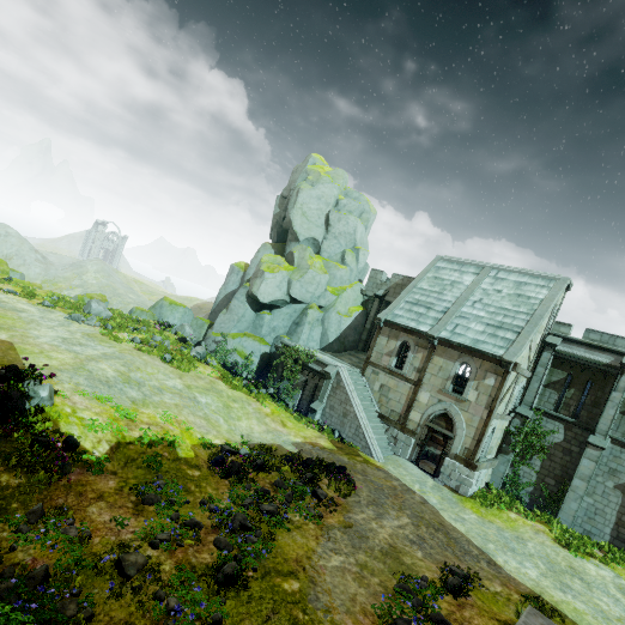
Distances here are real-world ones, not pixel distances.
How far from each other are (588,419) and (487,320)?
7577 millimetres

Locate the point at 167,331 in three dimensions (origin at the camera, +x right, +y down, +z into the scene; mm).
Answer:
(-10731, 1436, 28027)

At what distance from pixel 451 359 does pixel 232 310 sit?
1649 cm

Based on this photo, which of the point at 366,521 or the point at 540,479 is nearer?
the point at 366,521

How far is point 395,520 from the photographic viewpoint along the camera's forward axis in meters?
14.7

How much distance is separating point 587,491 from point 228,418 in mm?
19346

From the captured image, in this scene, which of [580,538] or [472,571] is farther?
[580,538]

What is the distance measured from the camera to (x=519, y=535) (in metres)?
17.4

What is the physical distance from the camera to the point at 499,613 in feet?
35.2

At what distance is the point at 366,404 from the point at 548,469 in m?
10.7

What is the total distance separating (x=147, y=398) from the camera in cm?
1598

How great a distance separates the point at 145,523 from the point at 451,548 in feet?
36.9

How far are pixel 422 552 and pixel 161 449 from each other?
976cm

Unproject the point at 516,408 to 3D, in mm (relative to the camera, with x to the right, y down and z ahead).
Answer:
(12269, 5860, 22997)

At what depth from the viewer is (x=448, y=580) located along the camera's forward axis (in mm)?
11454

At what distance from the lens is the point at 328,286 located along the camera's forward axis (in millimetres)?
31496

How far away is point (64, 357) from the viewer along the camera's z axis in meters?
15.5

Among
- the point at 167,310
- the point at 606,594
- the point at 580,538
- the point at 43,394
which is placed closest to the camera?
the point at 43,394

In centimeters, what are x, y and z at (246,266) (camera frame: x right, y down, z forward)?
(-646, -436, 3720)

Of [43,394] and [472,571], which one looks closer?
[43,394]

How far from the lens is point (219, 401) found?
1923 centimetres

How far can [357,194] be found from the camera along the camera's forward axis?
117ft

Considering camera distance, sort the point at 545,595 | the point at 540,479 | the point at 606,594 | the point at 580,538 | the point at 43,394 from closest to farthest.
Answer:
the point at 43,394 < the point at 545,595 < the point at 606,594 < the point at 580,538 < the point at 540,479
